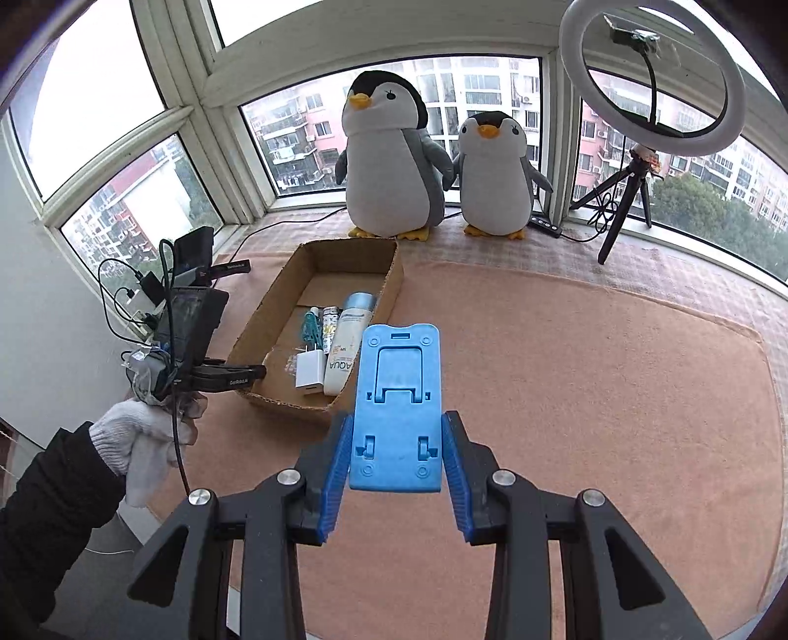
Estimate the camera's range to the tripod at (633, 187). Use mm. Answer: Its depth is about 327mm.
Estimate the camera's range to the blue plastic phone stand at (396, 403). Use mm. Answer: Its depth is about 120mm.
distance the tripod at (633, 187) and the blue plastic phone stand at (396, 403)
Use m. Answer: approx 0.51m
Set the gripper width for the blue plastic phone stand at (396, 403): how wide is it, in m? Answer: I'd put it at 0.03m.
